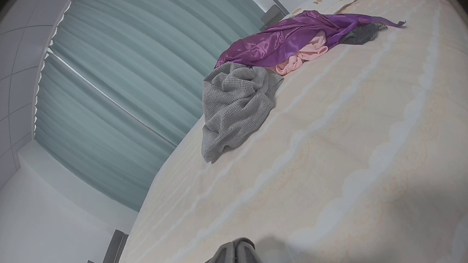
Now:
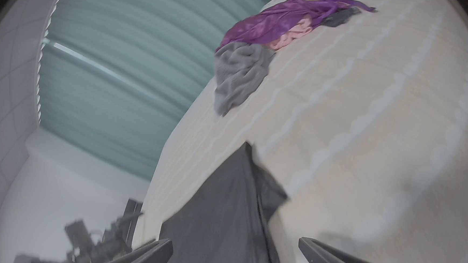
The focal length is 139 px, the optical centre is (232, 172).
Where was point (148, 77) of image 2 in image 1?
[144, 106]
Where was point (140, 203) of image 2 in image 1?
[126, 237]
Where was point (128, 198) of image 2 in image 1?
[115, 230]
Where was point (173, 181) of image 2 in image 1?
[151, 236]
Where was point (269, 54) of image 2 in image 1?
[275, 80]
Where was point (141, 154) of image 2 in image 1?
[132, 184]
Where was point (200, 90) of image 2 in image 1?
[194, 123]
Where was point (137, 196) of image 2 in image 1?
[124, 228]
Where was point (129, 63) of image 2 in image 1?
[126, 90]
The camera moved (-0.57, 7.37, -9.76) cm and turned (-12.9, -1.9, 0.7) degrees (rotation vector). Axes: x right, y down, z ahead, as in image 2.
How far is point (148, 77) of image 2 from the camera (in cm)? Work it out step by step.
In image 1: (144, 106)
Lens distortion: too large to triangulate
Depth by eye: about 117.2 cm
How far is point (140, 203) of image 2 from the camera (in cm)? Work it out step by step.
In image 1: (126, 237)
Lens distortion: too large to triangulate
Depth by eye: about 214.5 cm
